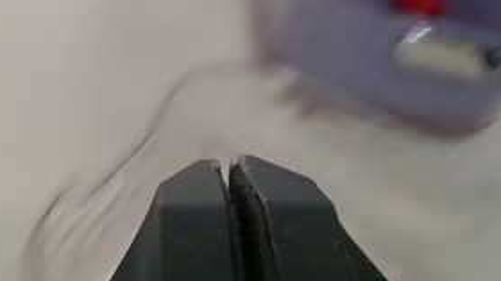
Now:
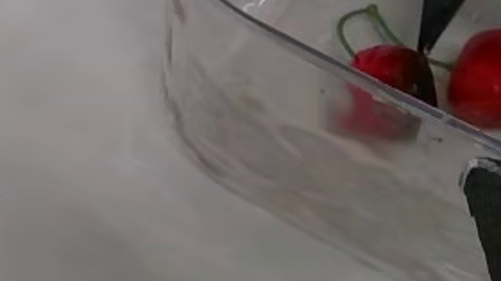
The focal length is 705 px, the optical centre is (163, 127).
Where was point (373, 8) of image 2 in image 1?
out of view
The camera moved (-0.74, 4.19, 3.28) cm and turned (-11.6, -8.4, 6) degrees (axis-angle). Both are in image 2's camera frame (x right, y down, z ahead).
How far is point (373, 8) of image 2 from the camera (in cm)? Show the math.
In image 1: out of view, so can't triangulate
Depth ≈ 24.7 cm
